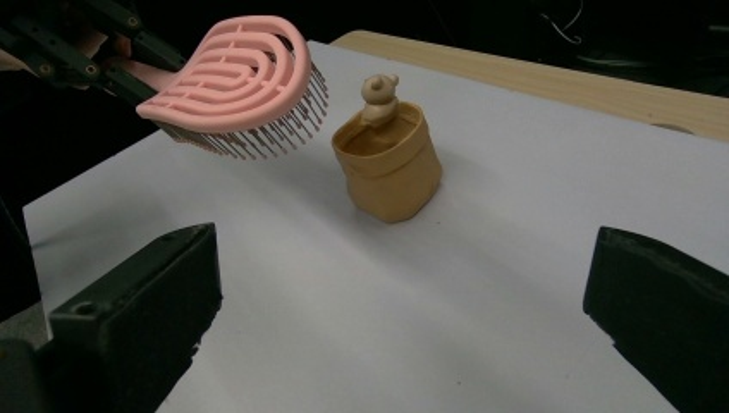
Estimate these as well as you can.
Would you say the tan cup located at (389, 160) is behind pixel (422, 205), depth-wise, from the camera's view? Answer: No.
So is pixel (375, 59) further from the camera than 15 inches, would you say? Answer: Yes.
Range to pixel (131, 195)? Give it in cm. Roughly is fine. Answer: 46 centimetres.
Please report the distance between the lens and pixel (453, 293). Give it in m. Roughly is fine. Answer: 0.27 metres.
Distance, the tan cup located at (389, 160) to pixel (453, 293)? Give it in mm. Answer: 106 millimetres.
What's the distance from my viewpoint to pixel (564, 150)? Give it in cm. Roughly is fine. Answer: 33 centimetres.
